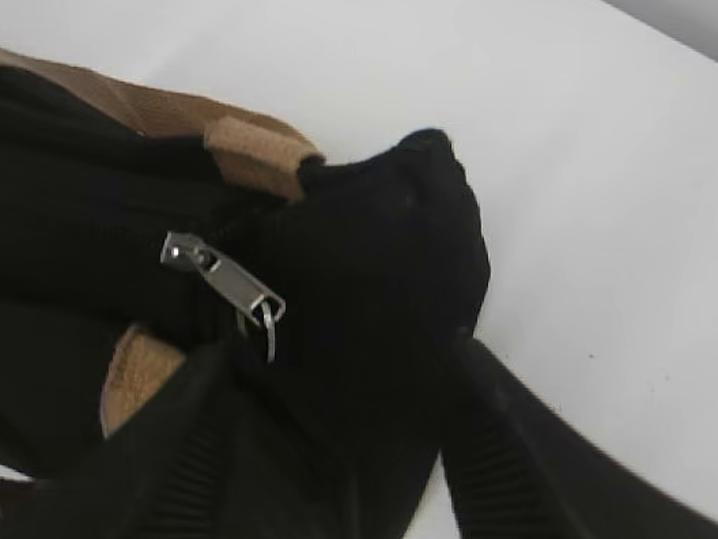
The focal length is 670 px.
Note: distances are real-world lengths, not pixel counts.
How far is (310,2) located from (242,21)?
42 mm

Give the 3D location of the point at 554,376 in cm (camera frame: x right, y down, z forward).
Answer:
(9.3, 5.1, 32.2)

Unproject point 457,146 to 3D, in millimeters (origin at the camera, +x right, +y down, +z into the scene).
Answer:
(53, -66, 360)

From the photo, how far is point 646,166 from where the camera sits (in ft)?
1.135

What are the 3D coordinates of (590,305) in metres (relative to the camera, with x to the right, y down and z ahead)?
(0.113, 0.018, 0.329)

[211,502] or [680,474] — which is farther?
[680,474]

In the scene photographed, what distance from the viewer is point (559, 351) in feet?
1.066

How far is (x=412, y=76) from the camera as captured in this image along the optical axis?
37.5 centimetres

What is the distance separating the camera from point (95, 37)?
0.408 metres

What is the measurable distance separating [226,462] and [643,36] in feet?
1.138

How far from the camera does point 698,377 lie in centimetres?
31.5

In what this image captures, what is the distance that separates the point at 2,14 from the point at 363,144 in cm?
25.4

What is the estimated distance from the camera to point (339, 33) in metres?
0.389

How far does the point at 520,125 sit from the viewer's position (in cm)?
36.0

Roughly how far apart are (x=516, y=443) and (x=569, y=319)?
25.6 cm

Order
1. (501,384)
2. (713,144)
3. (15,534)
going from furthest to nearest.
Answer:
(713,144), (501,384), (15,534)

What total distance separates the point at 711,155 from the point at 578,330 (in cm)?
11.4

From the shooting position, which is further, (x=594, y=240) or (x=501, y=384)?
(x=594, y=240)

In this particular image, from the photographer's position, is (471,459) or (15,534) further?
(471,459)

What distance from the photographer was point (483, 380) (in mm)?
102

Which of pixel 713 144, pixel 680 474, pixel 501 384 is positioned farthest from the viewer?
pixel 713 144

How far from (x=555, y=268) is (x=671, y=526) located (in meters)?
0.277

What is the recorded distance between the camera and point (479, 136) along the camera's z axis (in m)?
0.361
